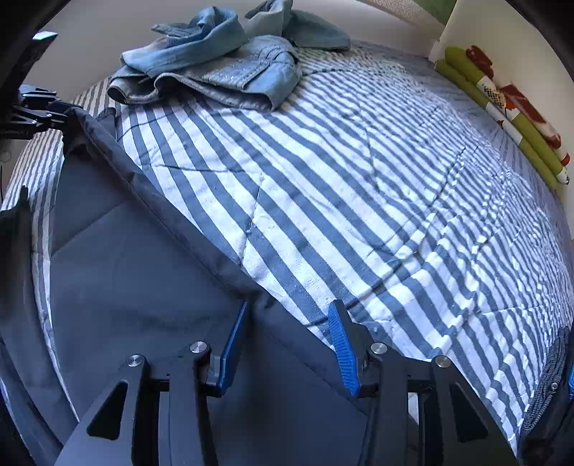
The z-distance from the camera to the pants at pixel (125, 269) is 12.3cm.
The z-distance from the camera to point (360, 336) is 8.3cm.
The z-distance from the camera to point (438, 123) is 26.6cm.
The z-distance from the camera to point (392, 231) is 15.1cm.
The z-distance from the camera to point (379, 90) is 27.9cm.
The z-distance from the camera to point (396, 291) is 13.1cm.
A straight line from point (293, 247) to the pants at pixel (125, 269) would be 11.7cm long.
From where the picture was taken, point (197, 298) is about 12.2cm away.
